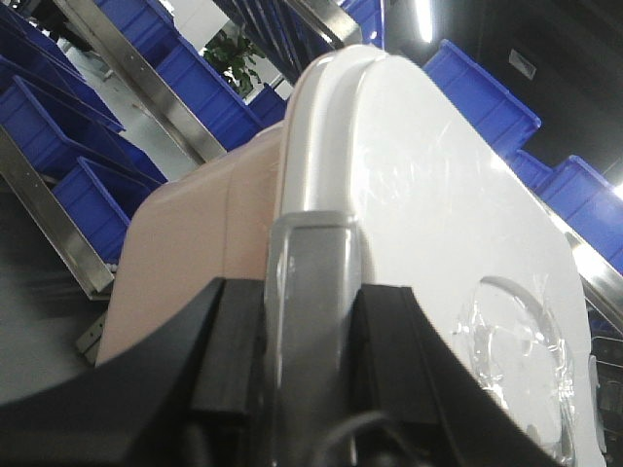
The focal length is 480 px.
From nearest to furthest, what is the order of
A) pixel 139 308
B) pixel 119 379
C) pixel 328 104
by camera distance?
1. pixel 119 379
2. pixel 328 104
3. pixel 139 308

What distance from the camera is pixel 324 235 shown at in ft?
0.387

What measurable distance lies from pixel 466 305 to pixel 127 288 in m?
0.151

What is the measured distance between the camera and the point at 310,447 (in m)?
0.095

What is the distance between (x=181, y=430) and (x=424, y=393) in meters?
0.039

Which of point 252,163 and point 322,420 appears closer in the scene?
point 322,420

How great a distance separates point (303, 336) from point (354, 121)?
86 millimetres

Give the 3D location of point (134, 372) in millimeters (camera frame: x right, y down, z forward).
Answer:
(-25, 24, 74)

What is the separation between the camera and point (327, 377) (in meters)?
0.100

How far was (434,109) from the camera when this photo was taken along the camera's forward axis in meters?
0.232

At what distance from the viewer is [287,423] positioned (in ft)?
0.318

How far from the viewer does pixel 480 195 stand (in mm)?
238

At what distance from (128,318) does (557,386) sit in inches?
7.73

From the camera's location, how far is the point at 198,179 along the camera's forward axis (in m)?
0.205

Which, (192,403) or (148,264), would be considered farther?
(148,264)

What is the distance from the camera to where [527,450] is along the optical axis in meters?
0.065

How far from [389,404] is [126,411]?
3.8cm

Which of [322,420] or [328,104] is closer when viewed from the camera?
[322,420]

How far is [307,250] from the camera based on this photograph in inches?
4.54

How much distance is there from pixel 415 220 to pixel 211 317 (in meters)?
0.105

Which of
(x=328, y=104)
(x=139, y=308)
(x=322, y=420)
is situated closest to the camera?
(x=322, y=420)

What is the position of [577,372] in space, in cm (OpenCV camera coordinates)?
(14.8, 8.5, 26.2)

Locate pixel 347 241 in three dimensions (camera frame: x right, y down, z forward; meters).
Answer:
(0.011, 0.007, 0.116)
